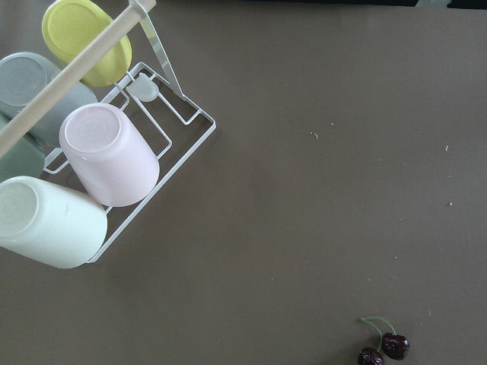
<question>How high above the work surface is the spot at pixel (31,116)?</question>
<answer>~6.3 inches</answer>
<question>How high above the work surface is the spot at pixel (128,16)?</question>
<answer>~6.8 inches</answer>
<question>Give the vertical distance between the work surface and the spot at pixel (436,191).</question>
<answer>~0.0 inches</answer>
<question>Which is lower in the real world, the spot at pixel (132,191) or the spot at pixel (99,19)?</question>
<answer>the spot at pixel (132,191)</answer>
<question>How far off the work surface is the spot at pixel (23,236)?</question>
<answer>~6.3 inches</answer>
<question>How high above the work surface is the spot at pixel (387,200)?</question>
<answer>~0.0 inches</answer>
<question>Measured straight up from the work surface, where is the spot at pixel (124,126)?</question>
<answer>~6.1 inches</answer>
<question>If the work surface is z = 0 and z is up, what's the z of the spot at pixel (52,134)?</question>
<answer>~4.4 inches</answer>
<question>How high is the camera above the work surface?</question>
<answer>~16.9 inches</answer>
